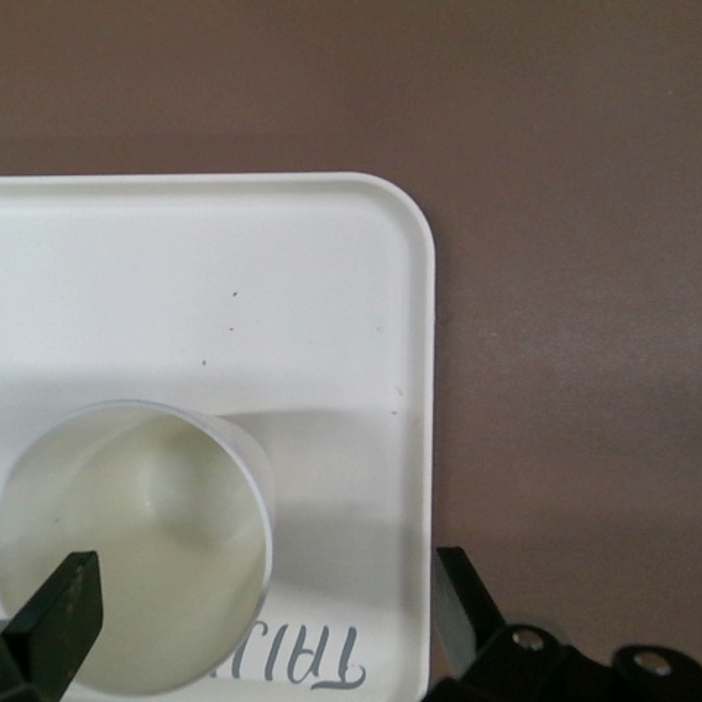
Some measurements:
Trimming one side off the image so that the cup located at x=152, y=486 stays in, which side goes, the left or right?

Right.

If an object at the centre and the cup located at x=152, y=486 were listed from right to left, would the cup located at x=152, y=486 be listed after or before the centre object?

After.

